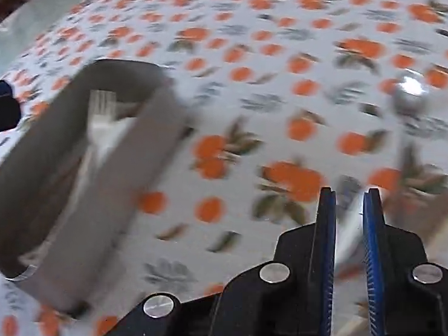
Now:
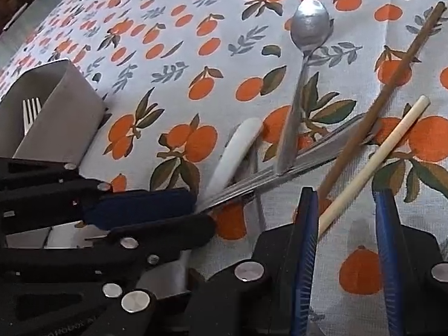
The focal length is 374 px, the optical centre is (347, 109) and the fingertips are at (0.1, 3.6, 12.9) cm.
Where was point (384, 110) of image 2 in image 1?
out of view
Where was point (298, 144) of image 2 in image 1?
[403, 206]
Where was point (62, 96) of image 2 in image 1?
[159, 104]
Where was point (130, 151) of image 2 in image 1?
[225, 175]
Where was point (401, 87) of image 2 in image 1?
out of view
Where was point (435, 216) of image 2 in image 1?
out of view
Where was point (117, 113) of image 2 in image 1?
[202, 131]
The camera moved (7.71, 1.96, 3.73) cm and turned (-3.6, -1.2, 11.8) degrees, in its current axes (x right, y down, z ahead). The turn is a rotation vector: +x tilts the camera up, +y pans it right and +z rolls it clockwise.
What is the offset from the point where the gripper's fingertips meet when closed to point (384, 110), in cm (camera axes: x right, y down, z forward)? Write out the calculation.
Same point in image 1: out of view, so can't triangulate
Depth by eye: about 20.2 cm
Right of the camera = (x - centre x) * depth / focal length = (384 - 347) * 20.2 / 374 = 2.0 cm
Down from the camera = (y - centre y) * depth / focal length = (110 - 109) * 20.2 / 374 = 0.1 cm
From the fingertips = (right, down, depth) - fingertips = (2.0, 0.1, 20.2) - (0.1, 3.6, 12.9) = (1.9, -3.5, 7.3) cm
Between the fingers? no
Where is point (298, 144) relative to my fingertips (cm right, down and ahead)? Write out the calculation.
Same point in image 1: (403, 206)
Lens distortion: small
With the camera's turn undone = (403, 206) rotated by (3.6, 1.2, -11.8) degrees = (426, 168)
Shift in x = 426 - 298 = 128 px
Pixels from centre = 426 - 347 = 79 px
Depth = (focal length * move right - pixels from centre * move ahead) / shift = (374 * 7.71 - 79 * 3.73) / 128 = (2883.54 - 294.67) / 128 = 2588.87 / 128 = 20.2 cm
Right of the camera = (x - centre x) * depth / focal length = (298 - 347) * 20.2 / 374 = -2.6 cm
Down from the camera = (y - centre y) * depth / focal length = (144 - 109) * 20.2 / 374 = 1.9 cm
From the fingertips = (right, down, depth) - fingertips = (-2.6, 1.9, 20.2) - (0.1, 3.6, 12.9) = (-2.7, -1.7, 7.3) cm
Between the fingers? no
